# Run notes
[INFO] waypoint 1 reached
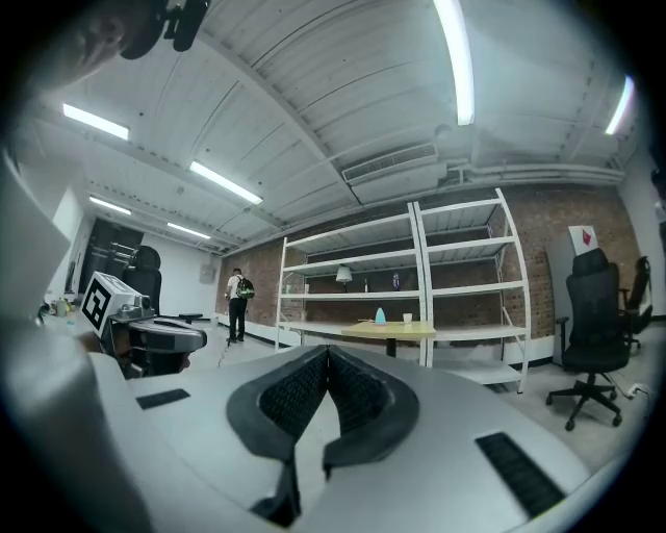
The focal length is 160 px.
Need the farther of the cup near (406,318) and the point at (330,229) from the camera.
the point at (330,229)
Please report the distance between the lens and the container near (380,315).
about 3.9 feet
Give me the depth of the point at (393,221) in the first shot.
about 5.5 feet
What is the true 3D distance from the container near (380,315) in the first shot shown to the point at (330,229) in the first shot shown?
about 7.1 feet
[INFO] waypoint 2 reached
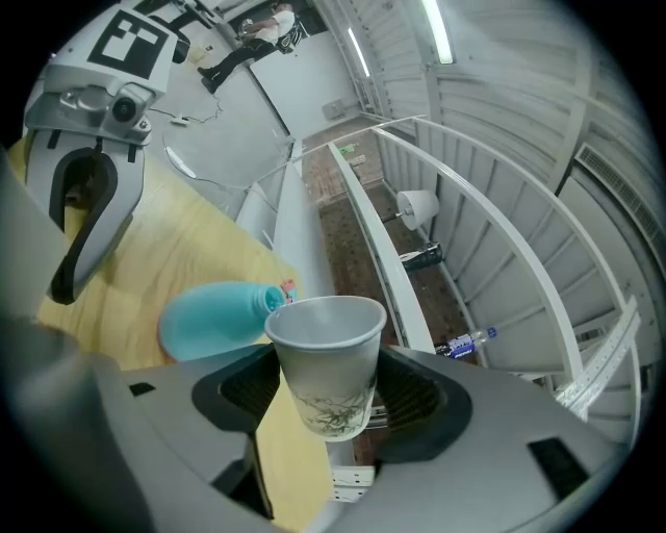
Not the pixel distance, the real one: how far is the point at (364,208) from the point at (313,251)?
about 1.9 feet
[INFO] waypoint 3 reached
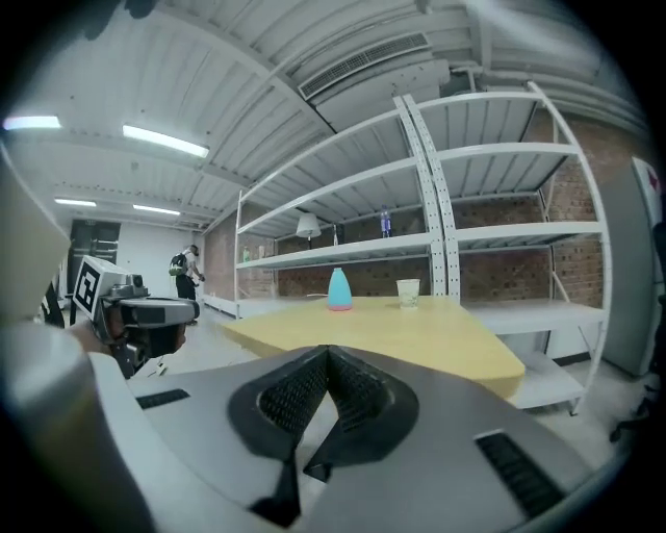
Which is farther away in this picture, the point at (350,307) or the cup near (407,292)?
the point at (350,307)
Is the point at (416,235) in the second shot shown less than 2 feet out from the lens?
no
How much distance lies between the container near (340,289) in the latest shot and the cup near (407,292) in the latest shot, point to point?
about 0.7 feet
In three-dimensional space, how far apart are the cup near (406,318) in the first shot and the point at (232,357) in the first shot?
about 8.3 feet
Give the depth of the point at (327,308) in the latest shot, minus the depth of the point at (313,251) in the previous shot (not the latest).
-1.7 feet
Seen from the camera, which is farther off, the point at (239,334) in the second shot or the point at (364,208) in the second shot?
the point at (364,208) in the second shot
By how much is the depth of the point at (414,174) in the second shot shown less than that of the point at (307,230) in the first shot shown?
8.2 feet
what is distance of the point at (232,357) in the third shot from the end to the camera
about 6.7 feet
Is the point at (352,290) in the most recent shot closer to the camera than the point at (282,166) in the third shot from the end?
yes
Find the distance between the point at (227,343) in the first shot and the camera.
about 8.9 feet
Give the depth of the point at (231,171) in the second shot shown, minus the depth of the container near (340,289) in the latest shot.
2.8 feet
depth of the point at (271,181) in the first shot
about 7.8 feet
